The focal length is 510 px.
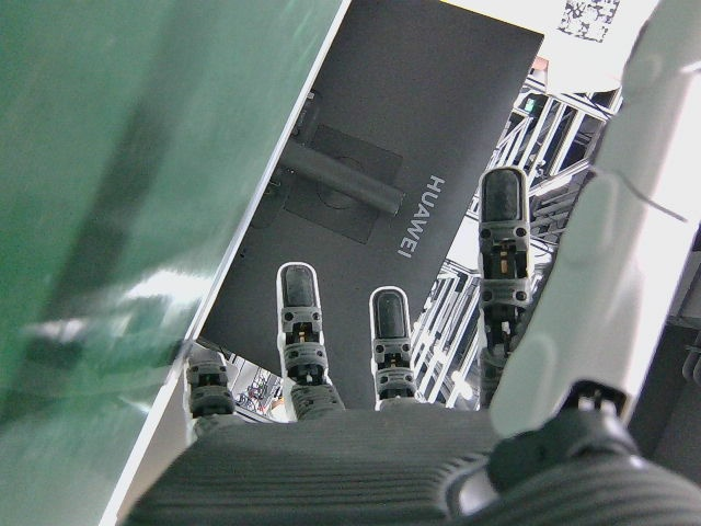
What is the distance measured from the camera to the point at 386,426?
0.308ft

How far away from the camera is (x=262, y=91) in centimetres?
16.1

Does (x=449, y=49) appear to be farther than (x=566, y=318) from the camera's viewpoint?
Yes

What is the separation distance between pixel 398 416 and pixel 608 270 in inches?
1.84

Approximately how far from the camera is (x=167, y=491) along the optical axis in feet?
0.261

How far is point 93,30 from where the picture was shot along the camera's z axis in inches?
2.91

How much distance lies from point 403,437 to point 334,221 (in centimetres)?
57.1

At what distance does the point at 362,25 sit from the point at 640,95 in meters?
0.654

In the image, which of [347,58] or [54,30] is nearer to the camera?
[54,30]

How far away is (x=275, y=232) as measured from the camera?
67.1 centimetres

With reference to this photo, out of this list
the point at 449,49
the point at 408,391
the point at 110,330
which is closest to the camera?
the point at 110,330

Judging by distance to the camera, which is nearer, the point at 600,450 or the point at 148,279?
the point at 600,450

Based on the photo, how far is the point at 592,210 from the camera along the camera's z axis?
0.250ft

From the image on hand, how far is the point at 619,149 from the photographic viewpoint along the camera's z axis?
76mm

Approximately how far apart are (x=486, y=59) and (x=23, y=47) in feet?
2.132

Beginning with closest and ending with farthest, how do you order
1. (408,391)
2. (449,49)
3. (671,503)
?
(671,503)
(408,391)
(449,49)

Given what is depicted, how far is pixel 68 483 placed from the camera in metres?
0.152

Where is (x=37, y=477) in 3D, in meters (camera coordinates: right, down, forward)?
(-0.080, 0.054, 0.129)

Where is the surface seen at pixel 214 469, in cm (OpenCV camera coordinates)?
(-2.3, 3.3, 8.4)

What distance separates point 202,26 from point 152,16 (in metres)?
0.019

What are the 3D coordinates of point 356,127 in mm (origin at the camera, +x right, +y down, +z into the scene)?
(6, -179, 652)

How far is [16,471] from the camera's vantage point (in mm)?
117

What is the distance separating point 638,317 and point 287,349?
15.8 cm
